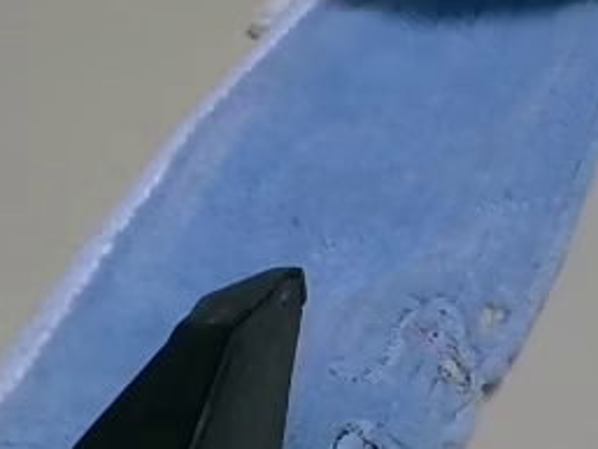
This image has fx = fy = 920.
Looking through the camera, the spot at (157, 240) is about 24 centimeters away.
Along the camera's viewing axis, the spot at (143, 198) is 25 centimeters out.
Between the spot at (485, 140) and the spot at (343, 424), the one closer to the camera is the spot at (343, 424).
Looking through the camera, the spot at (178, 229) is about 24 centimeters away.
